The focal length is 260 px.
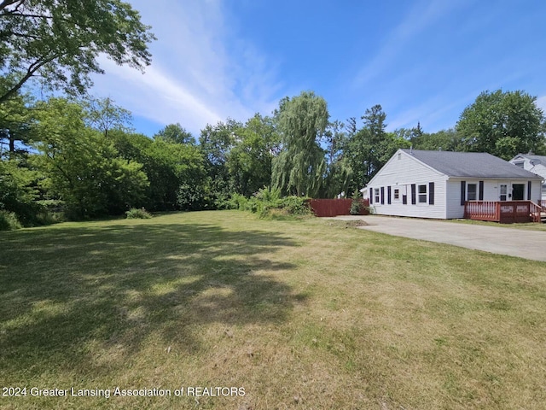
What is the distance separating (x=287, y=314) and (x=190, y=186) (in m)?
28.4

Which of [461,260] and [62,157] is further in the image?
[62,157]

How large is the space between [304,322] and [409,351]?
101 cm

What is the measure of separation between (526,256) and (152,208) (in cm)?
2822

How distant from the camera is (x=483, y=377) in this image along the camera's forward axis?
2020mm

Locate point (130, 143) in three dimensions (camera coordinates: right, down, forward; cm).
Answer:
(-1404, -608, 2558)

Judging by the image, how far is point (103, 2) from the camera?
7.33 meters

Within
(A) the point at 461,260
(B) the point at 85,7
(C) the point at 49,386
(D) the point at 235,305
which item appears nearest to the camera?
(C) the point at 49,386

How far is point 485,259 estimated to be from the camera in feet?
17.6

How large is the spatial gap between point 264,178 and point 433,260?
2751cm

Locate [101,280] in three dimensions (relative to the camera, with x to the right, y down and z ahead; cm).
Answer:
(-276, 121, 418)

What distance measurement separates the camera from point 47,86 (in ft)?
33.7

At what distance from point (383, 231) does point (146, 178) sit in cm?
1972

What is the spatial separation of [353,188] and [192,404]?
3150 centimetres

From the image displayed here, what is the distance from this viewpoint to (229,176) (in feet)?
114

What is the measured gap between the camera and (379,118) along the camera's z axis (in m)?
38.8

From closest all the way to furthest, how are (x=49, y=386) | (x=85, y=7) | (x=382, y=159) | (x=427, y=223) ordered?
(x=49, y=386), (x=85, y=7), (x=427, y=223), (x=382, y=159)

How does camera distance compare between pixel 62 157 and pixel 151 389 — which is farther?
pixel 62 157

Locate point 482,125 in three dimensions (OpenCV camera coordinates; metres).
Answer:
(27.27, -10.39, 33.91)

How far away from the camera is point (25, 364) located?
2.11 metres

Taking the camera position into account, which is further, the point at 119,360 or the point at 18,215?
the point at 18,215

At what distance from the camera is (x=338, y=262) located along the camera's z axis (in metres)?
5.24

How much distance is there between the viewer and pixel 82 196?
1886 cm
